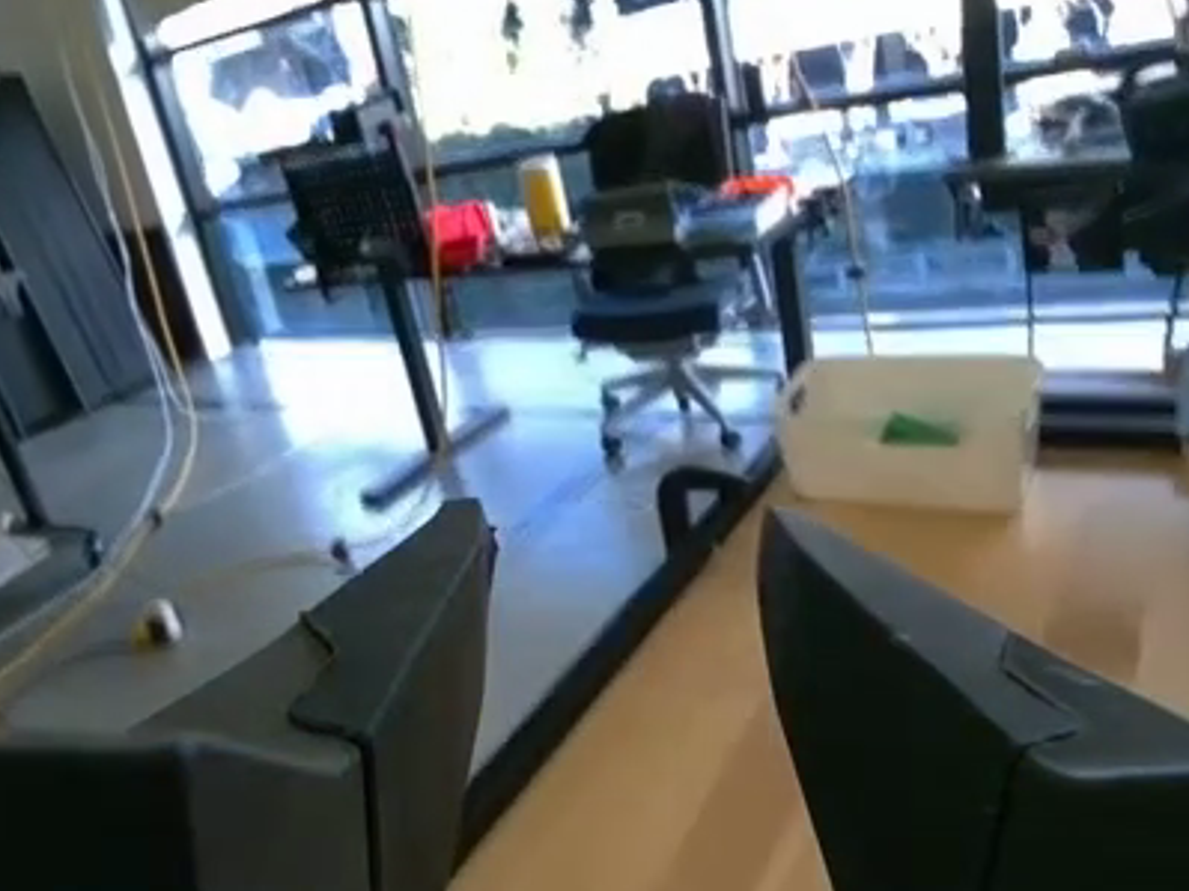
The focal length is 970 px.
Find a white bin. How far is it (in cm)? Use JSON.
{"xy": [964, 391], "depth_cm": 83.1}
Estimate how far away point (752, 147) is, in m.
3.58
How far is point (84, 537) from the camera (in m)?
3.35
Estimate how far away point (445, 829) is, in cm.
8.2
